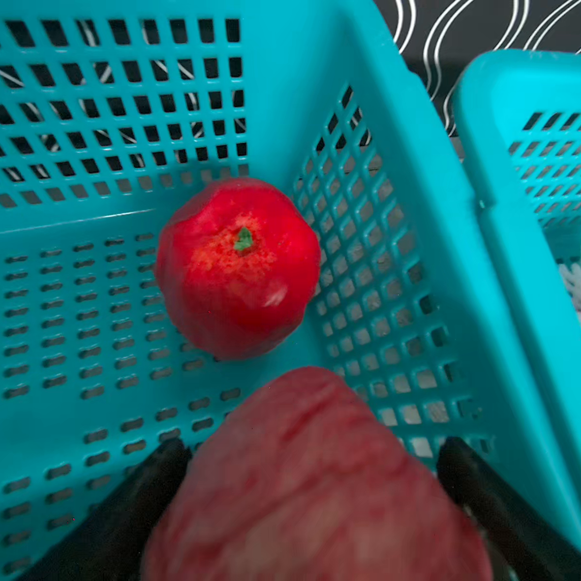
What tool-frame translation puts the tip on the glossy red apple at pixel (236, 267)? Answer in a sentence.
My fingers reach the glossy red apple at pixel (236, 267) once I move 2.9 cm to the left, 3.8 cm up and 4.3 cm forward.
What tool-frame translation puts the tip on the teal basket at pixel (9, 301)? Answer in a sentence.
My fingers reach the teal basket once I move 14.9 cm to the left, 0.6 cm up and 7.3 cm forward.
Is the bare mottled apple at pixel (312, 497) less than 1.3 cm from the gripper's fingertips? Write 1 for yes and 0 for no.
0
